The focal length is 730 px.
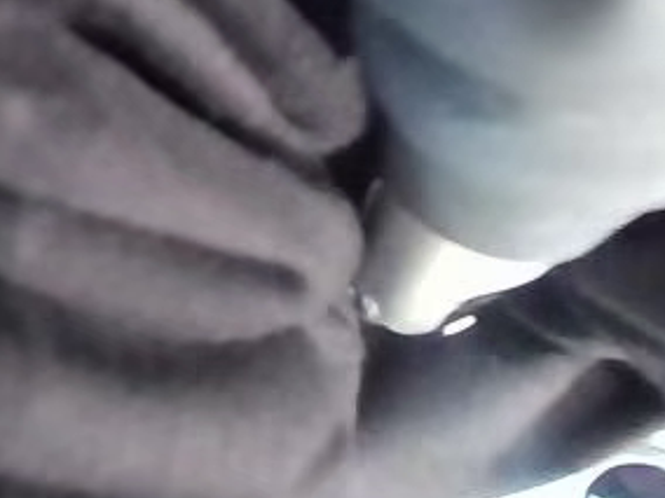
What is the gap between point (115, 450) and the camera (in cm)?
6.4

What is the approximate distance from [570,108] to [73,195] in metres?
0.040

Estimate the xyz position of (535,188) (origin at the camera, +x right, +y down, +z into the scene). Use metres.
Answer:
(0.018, -0.006, 0.071)

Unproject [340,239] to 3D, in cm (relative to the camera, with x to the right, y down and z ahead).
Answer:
(0.1, -0.1, 7.8)

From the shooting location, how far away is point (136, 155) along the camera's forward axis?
0.193 ft

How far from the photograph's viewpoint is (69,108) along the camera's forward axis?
0.053m

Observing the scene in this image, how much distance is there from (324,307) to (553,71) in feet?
0.115

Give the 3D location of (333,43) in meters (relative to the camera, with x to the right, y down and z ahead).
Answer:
(0.000, -0.020, 0.070)

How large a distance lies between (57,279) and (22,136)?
0.49 inches

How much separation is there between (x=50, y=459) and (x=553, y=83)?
5.0 centimetres

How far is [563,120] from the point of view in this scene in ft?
0.209

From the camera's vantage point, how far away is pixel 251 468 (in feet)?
0.255

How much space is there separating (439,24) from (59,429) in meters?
0.044

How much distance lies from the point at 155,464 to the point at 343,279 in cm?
2.7

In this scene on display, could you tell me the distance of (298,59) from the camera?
6.8 centimetres

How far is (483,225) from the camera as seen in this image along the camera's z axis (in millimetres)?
77

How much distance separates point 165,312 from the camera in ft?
0.218

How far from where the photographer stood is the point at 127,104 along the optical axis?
0.058 m
